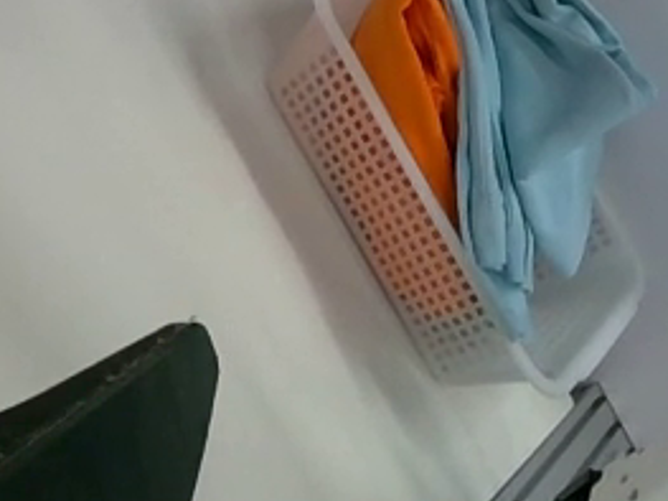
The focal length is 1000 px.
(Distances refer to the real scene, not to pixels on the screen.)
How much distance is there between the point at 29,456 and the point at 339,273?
64.6 cm

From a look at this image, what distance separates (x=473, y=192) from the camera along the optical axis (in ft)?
2.209

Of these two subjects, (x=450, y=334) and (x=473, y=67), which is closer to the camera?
(x=473, y=67)

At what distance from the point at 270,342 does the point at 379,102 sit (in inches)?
6.93

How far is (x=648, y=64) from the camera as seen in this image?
32.34 inches

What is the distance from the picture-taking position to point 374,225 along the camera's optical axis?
0.742m

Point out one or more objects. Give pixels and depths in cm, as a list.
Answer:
- white basket (397, 227): 72.3 cm
- trousers (537, 100): 68.7 cm
- orange cloth (415, 72): 66.9 cm

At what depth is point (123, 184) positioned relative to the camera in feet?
2.092

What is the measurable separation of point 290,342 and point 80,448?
57.2cm

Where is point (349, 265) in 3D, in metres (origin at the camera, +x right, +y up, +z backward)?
(0.014, -0.011, -0.757)

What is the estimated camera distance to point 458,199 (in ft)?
2.241

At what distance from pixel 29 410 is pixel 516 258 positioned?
615mm

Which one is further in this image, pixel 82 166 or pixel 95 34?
pixel 95 34

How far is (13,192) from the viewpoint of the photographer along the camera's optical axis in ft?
1.908

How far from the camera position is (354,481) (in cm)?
67.3

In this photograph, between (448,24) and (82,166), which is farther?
(448,24)

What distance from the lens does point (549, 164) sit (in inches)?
27.27

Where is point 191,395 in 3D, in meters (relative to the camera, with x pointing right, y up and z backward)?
(-0.020, -0.021, -0.147)
